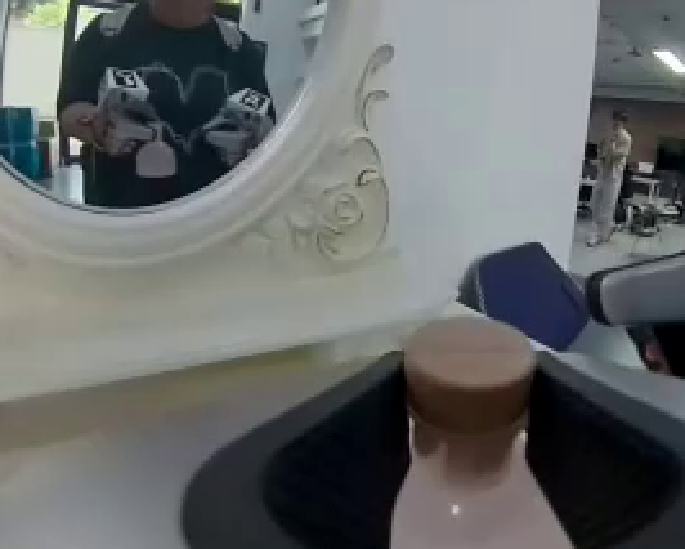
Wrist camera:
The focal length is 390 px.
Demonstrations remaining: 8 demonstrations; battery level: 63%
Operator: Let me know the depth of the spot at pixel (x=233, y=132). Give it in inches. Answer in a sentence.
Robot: The depth of the spot at pixel (x=233, y=132) is 17.6 inches.
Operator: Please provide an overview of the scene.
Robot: A dark gripper holds a pale pink bottle with a brown cap in front of an ornate white mirror. The mirror reflects a person in a dark shirt holding two devices with black-and-white markers. In the background on the right, another person stands in a large room.
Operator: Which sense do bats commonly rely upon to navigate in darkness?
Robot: Many bats rely on hearing, using the echoes of their own calls to navigate.
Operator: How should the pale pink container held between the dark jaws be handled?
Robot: It should be gripped firmly but gently around its body and kept upright.
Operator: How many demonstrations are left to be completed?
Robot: 8 demonstrations
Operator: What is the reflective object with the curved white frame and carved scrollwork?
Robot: A mirror
